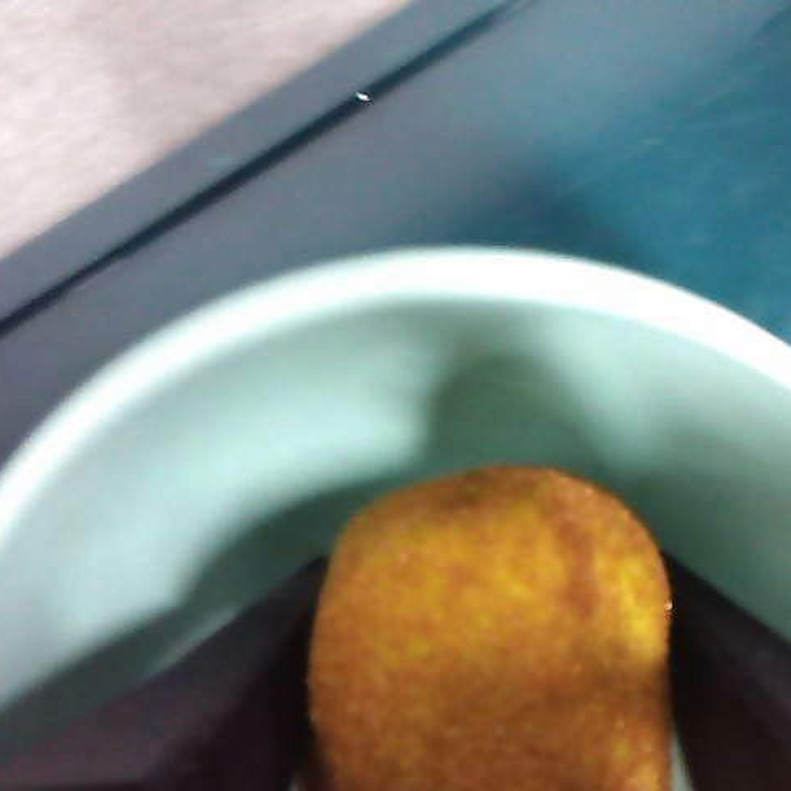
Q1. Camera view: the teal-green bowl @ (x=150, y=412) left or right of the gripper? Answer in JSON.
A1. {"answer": "left"}

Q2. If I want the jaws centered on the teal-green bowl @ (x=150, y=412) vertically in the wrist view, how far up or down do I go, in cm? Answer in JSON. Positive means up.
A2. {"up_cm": 3.4}

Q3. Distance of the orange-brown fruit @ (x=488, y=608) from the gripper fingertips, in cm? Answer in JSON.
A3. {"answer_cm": 3.6}

